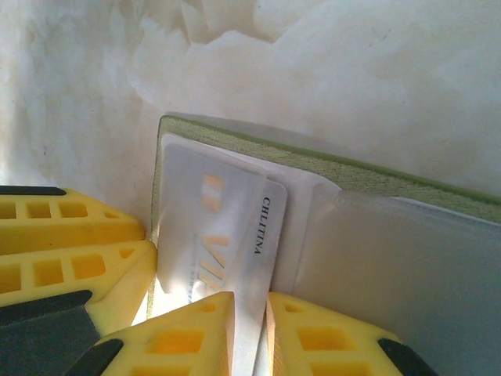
Query: what sideways move puts the gripper in line with the credit card at pixel (212, 227)?
Result: Left 1.4 cm
Query: Going 4 cm along the direction the fingers point: short of the credit card at pixel (212, 227) still?
A: Yes
B: No
Result: B
Query: Is it an upward or downward move in the gripper's image to point at the credit card at pixel (212, 227)?
A: up
B: down
Result: A
